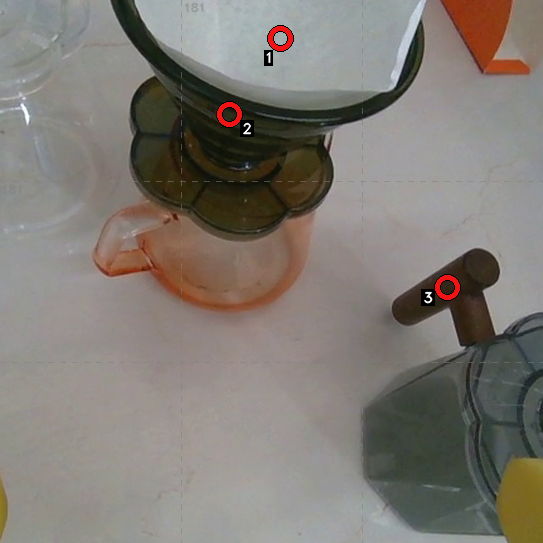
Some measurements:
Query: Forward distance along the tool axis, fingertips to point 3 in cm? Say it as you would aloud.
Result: fifteen centimetres
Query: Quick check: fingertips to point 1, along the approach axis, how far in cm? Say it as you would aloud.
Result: fifteen centimetres
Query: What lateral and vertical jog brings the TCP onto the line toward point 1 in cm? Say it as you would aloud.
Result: right one centimetre and up eight centimetres
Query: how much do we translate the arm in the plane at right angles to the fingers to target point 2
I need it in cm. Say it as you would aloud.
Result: left one centimetre and up six centimetres
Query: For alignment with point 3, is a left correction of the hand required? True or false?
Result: false
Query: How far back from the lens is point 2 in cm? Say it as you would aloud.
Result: fourteen centimetres
